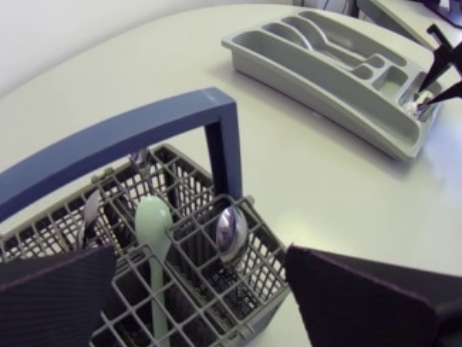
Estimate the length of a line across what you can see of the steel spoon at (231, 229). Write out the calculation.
Physical size ≈ 3.0 cm
Edge pixels: (231, 206), (231, 260)
Size in pixels = 260 - 206 = 54 px
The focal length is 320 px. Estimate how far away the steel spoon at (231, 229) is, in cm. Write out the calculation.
Depth = focal length · physical size / size in pixels = 320 · 3.0 / 54 = 17.8 cm
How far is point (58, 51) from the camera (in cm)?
61.5
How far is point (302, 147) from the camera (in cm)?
41.7
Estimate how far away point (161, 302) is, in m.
0.174
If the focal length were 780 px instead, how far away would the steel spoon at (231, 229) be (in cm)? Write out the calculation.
Depth = focal length · physical size / size in pixels = 780 · 3.0 / 54 = 43.3 cm
